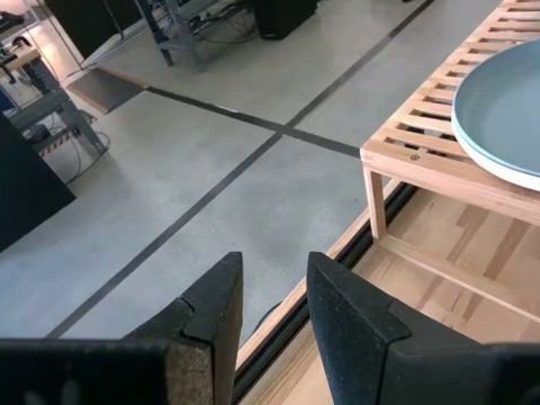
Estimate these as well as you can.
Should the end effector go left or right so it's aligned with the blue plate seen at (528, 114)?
Right.
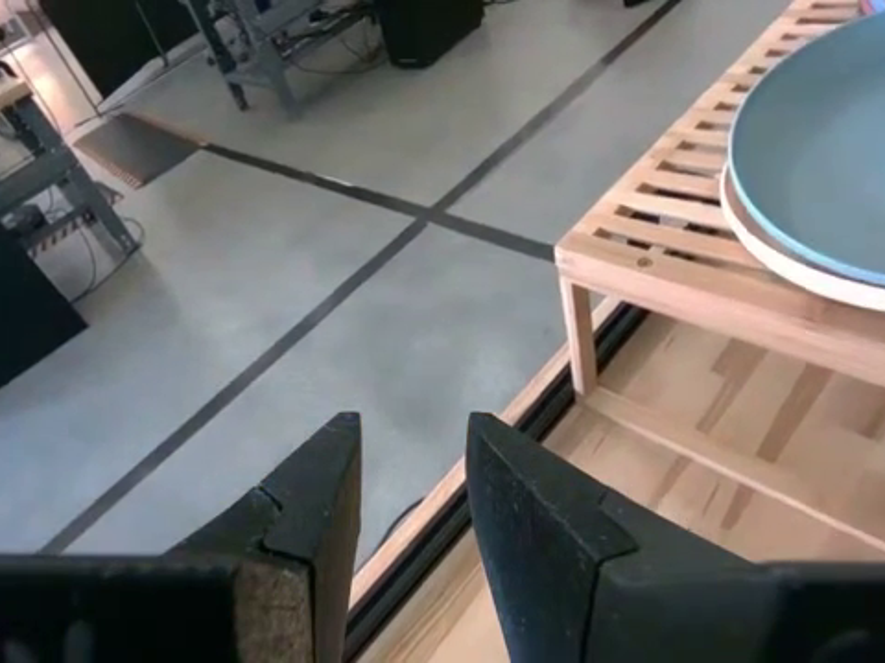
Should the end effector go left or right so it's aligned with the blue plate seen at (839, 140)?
Right.
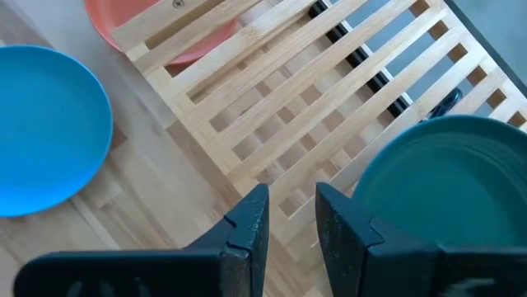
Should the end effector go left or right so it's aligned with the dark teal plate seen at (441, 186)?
Right.
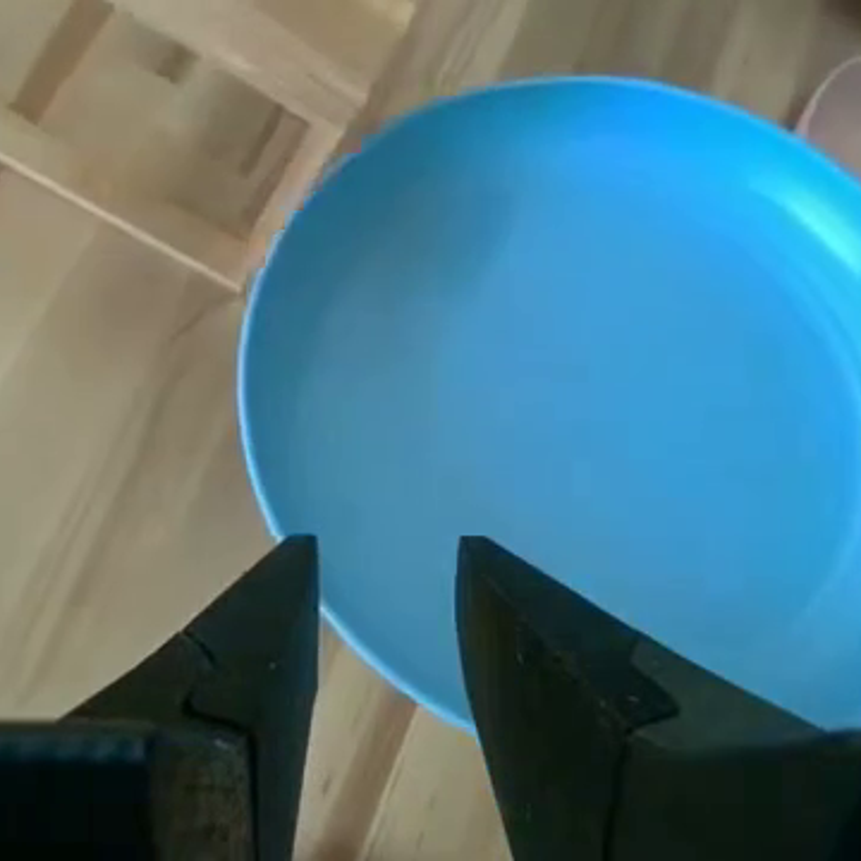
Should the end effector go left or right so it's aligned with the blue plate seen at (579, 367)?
Right.
